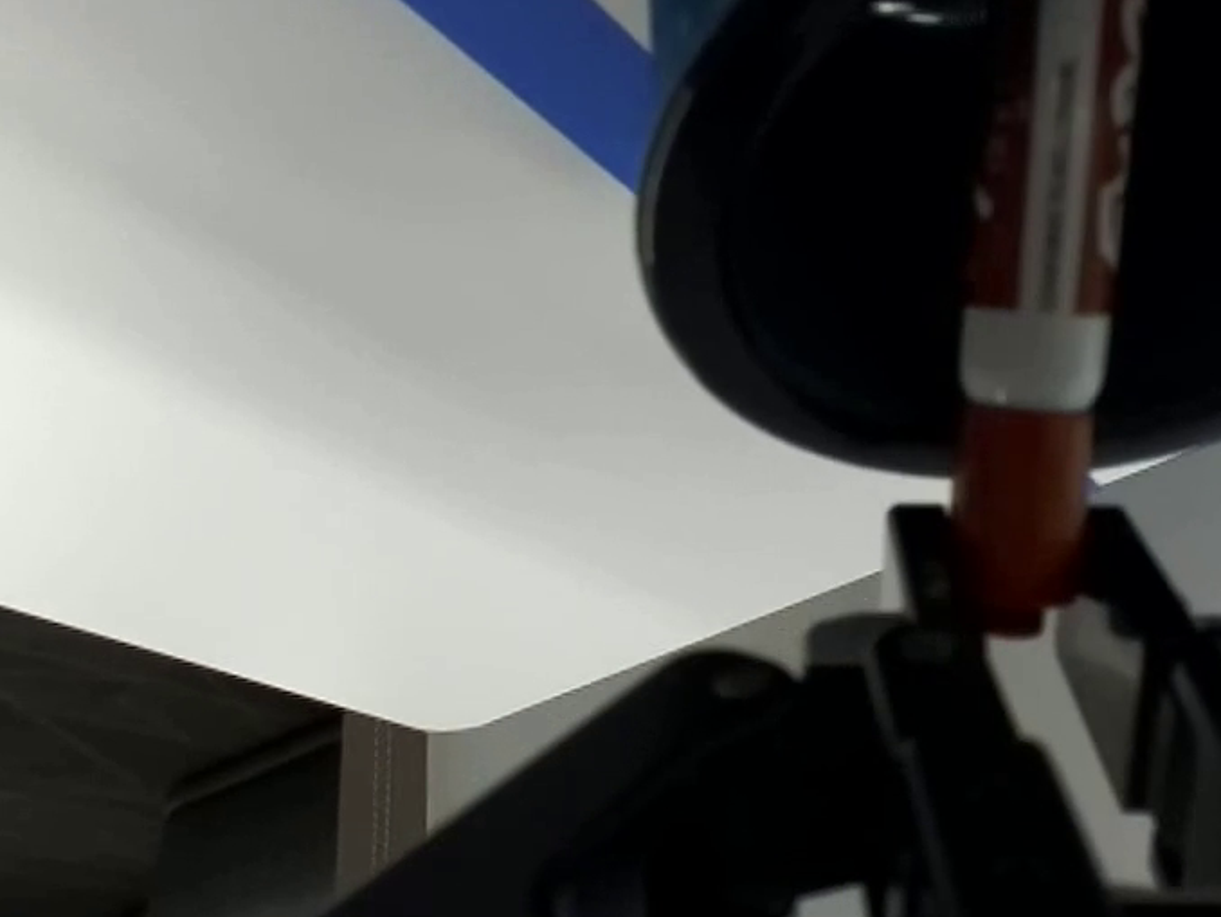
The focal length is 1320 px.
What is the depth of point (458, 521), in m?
0.34
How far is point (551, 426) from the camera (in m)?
0.31
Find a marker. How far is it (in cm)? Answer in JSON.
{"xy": [1052, 249], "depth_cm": 14.6}
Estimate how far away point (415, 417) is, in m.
0.30
